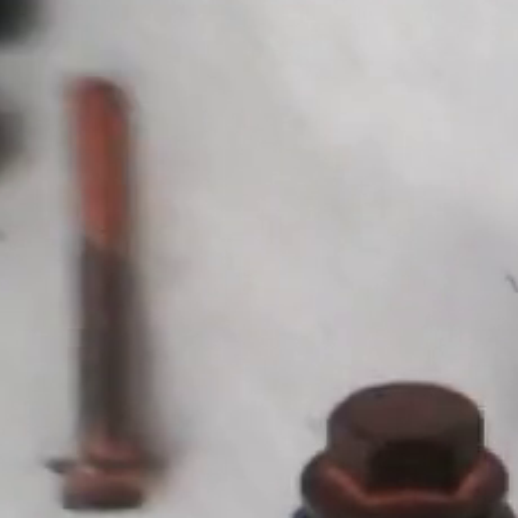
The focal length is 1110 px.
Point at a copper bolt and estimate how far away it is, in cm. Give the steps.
Pixel: (104, 476)
Endpoints: (102, 82), (102, 507)
Span in the image = 507 − 82 = 425 px
Physical span ≈ 9.6 cm
Distance = focal length × physical span ÷ span in the image = 1110 × 9.6 ÷ 425 = 25.1 cm
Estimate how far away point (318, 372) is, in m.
0.247
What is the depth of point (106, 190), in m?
0.250
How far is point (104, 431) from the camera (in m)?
0.242
